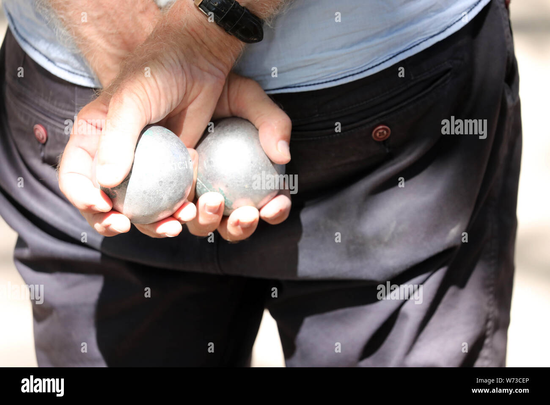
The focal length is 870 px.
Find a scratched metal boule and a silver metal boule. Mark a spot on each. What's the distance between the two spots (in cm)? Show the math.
Scratched metal boule: at (154, 178), depth ≈ 63.7 cm
Silver metal boule: at (236, 166), depth ≈ 68.0 cm
Gap across the image ≈ 5.9 cm
Depth gap = 68.0 − 63.7 = 4.3 cm
Distance = √(gap across the image² + depth gap²) = √(5.9² + 4.3²) = 7.3 cm
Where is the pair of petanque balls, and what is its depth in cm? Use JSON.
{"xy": [213, 173], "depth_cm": 68.3}
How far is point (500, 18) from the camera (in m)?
0.709
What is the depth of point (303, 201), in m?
0.744
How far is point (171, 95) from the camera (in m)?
0.653
